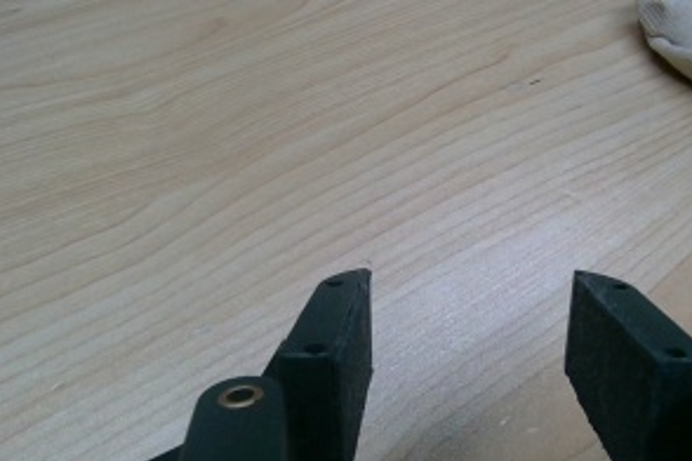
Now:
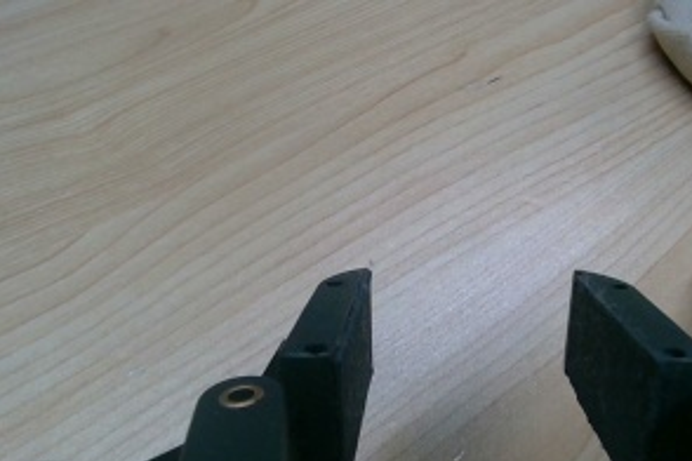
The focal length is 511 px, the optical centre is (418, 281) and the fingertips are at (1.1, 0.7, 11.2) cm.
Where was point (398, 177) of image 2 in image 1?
[446, 166]
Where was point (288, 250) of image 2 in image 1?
[342, 227]
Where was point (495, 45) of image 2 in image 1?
[536, 50]
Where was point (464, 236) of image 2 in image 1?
[508, 223]
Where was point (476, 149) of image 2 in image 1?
[519, 144]
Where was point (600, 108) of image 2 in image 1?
[636, 112]
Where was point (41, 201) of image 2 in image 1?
[109, 171]
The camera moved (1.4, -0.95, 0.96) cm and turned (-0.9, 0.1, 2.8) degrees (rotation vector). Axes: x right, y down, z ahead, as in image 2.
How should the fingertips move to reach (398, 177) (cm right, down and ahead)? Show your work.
In image 1: (446, 166)
Lens distortion: small
With the camera's turn undone = (446, 166) rotated by (0.9, -0.1, -2.8) degrees = (439, 156)
Shift in x = 439 − 398 = 41 px
Pixels from centre = 439 − 418 = 21 px
Depth = (focal length × move right − pixels from centre × move ahead) ÷ shift = (511 × 1.4 − 21 × 0.96) ÷ 41 = (715.4 − 20.16) ÷ 41 = 695.24 ÷ 41 = 17.0 cm
Right of the camera = (x − centre x) × depth ÷ focal length = (398 − 418) × 17.0 ÷ 511 = -0.7 cm
Down from the camera = (y − centre y) × depth ÷ focal length = (177 − 281) × 17.0 ÷ 511 = -3.5 cm
From the fingertips = (right, down, depth) − fingertips = (-0.7, -3.5, 17.0) − (1.1, 0.7, 11.2) = (-1.8, -4.2, 5.8) cm
If I closed now, would that point be between the fingertips? no
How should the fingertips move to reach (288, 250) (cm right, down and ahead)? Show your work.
In image 1: (342, 227)
Lens distortion: small
With the camera's turn undone = (342, 227) rotated by (0.9, -0.1, -2.8) degrees = (338, 223)
Shift in x = 338 − 288 = 50 px
Pixels from centre = 338 − 418 = -80 px
Depth = (focal length × move right − pixels from centre × move ahead) ÷ shift = (511 × 1.4 − (-80) × 0.96) ÷ 50 = (715.4 − (-76.8)) ÷ 50 = 792.2 ÷ 50 = 15.8 cm
Right of the camera = (x − centre x) × depth ÷ focal length = (288 − 418) × 15.8 ÷ 511 = -4.0 cm
Down from the camera = (y − centre y) × depth ÷ focal length = (250 − 281) × 15.8 ÷ 511 = -1.0 cm
From the fingertips = (right, down, depth) − fingertips = (-4.0, -1.0, 15.8) − (1.1, 0.7, 11.2) = (-5.1, -1.7, 4.6) cm
If I closed now, would that point be between the fingertips? no
